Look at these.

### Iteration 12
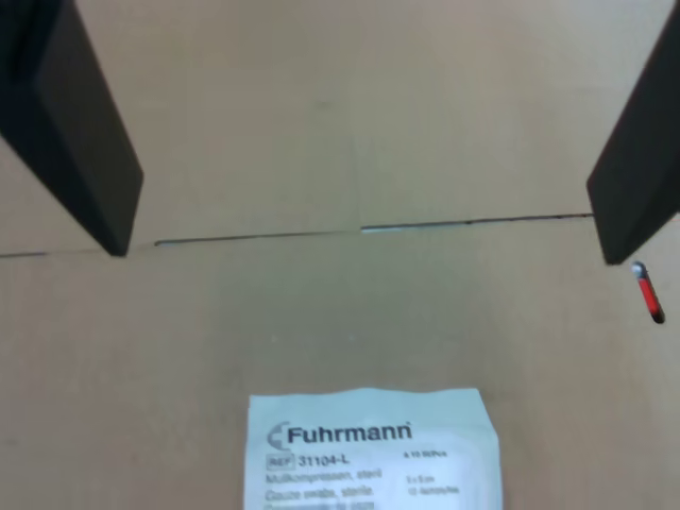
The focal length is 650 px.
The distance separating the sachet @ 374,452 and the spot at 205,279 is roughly 9.2 centimetres.

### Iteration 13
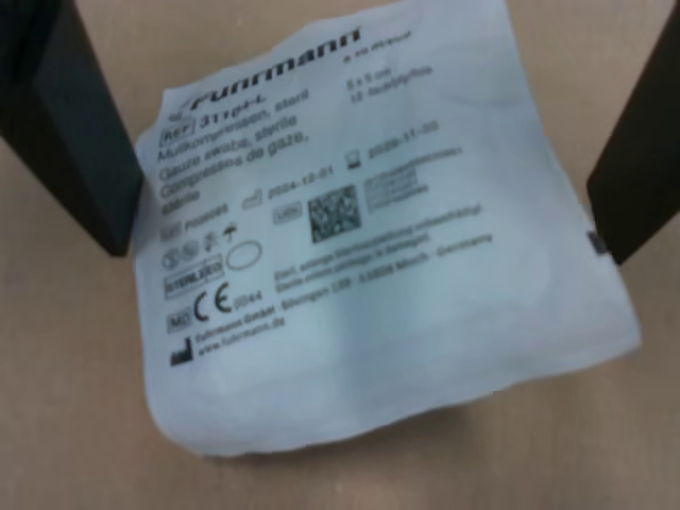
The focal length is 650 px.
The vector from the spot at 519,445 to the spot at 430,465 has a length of 1.7 centimetres.
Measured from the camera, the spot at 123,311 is 13.3 centimetres away.
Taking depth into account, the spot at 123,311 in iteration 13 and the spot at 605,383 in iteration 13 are 9.7 centimetres apart.

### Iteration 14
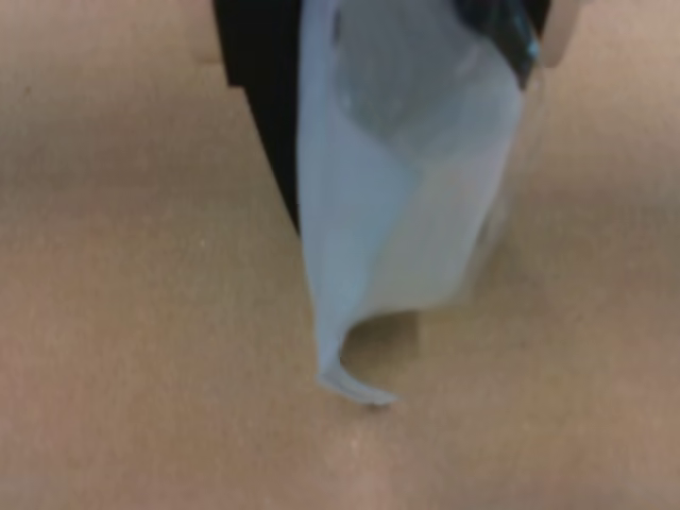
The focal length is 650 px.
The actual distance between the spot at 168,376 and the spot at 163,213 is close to 3.3 centimetres.
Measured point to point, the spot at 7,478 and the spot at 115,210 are 5.0 centimetres apart.
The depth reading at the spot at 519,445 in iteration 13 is 12.5 centimetres.
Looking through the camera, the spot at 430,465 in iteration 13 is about 12.2 centimetres away.
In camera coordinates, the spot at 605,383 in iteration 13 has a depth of 13.2 centimetres.
